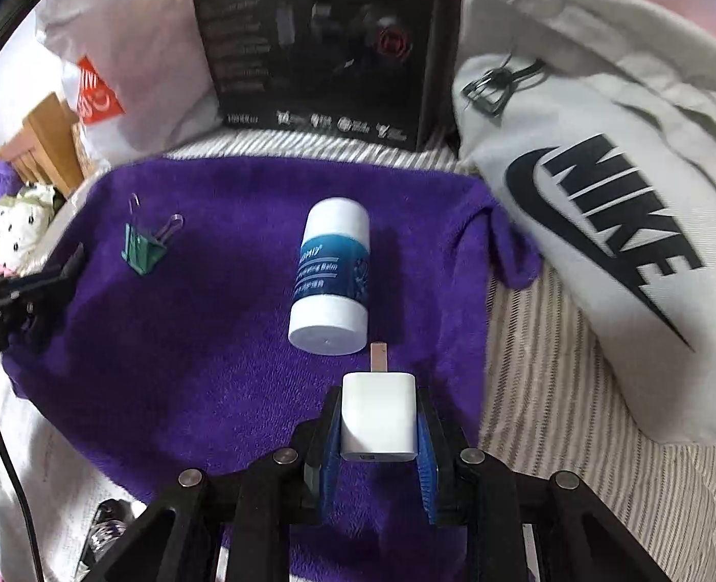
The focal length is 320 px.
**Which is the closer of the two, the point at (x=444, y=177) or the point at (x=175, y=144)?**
the point at (x=444, y=177)

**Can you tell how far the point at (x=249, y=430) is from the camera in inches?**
5.3 inches

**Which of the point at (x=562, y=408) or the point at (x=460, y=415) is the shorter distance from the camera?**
the point at (x=460, y=415)

